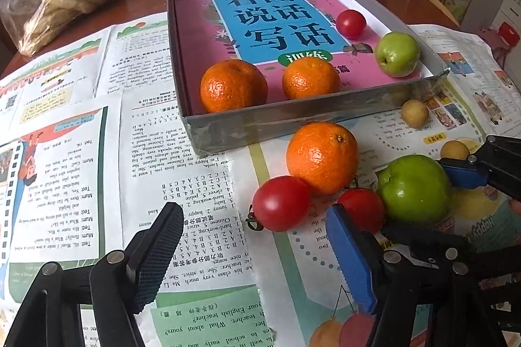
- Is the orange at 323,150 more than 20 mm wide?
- Yep.
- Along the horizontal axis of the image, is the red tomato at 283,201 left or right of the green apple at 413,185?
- Left.
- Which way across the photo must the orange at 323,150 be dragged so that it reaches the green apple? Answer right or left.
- Right.
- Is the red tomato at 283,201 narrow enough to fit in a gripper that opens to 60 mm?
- Yep.
